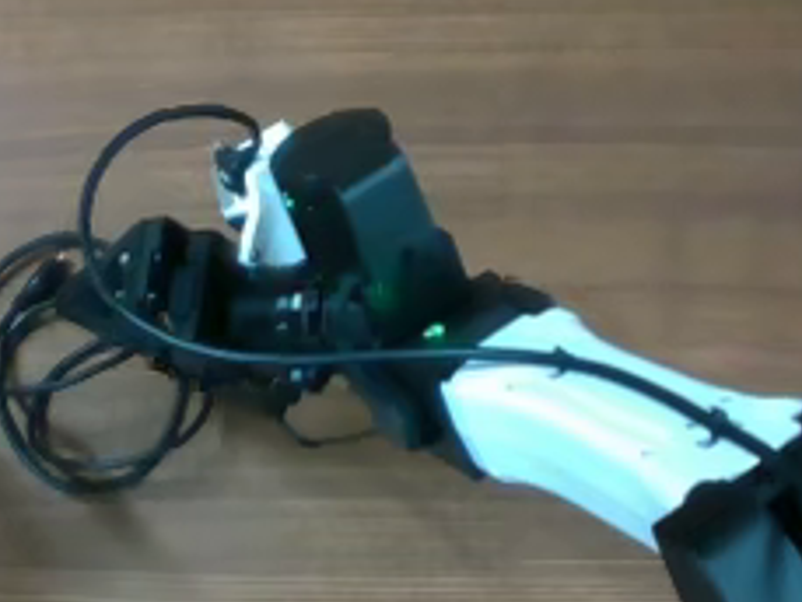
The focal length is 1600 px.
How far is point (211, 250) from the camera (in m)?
0.784
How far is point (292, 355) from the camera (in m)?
0.782
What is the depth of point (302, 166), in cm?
71.2
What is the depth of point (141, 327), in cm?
78.2
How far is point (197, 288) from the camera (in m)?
0.779
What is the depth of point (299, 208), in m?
0.716
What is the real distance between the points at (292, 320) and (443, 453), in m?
0.111
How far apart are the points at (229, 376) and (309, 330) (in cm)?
5.3
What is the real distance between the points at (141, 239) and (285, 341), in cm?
8.7
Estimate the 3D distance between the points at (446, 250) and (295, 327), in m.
0.092
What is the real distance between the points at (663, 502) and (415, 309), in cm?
21.9
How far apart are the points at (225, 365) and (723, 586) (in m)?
0.359
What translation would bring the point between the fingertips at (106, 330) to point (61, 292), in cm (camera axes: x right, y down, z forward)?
-1.9, -1.7, -4.0
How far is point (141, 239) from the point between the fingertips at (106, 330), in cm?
9.7
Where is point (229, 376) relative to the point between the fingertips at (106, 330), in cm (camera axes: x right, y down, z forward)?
6.9, 2.8, -6.8
